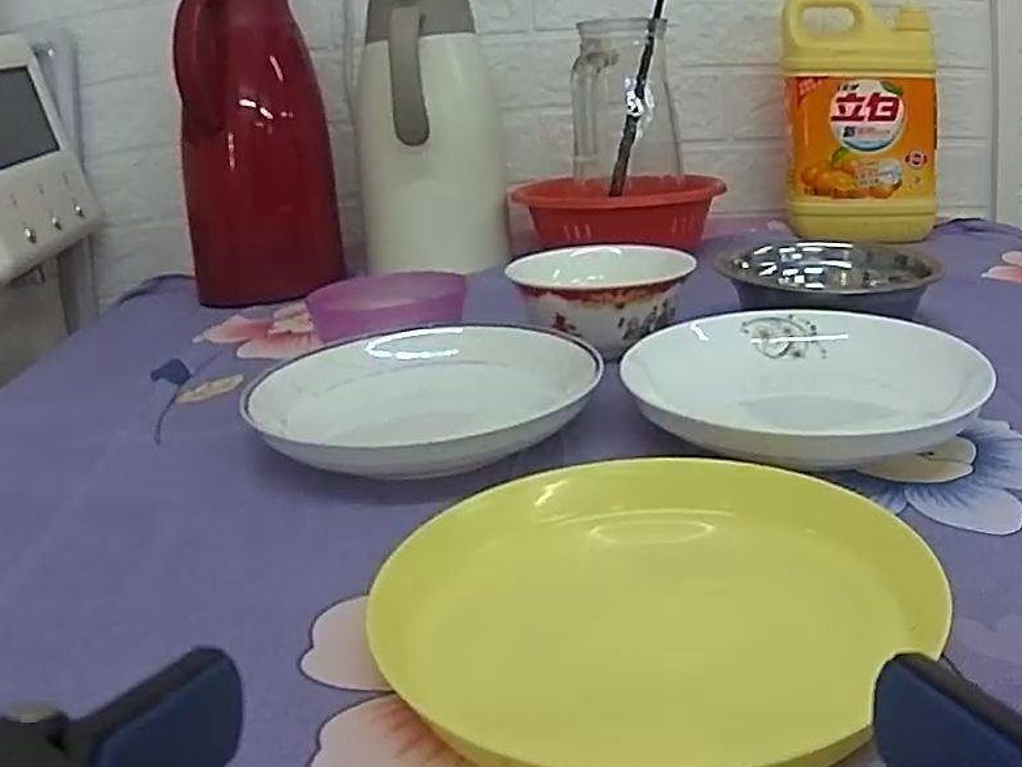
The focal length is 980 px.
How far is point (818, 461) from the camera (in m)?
0.390
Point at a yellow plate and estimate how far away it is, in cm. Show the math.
Position in the image: (656, 621)
Endpoints: (366, 633), (948, 633)
Span in pixels = 948 − 366 = 582 px
Physical span ≈ 17.7 cm
Distance = focal length × physical span / span in pixels = 980 × 17.7 / 582 = 29.8 cm
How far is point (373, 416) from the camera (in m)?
0.490
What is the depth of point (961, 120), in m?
0.955
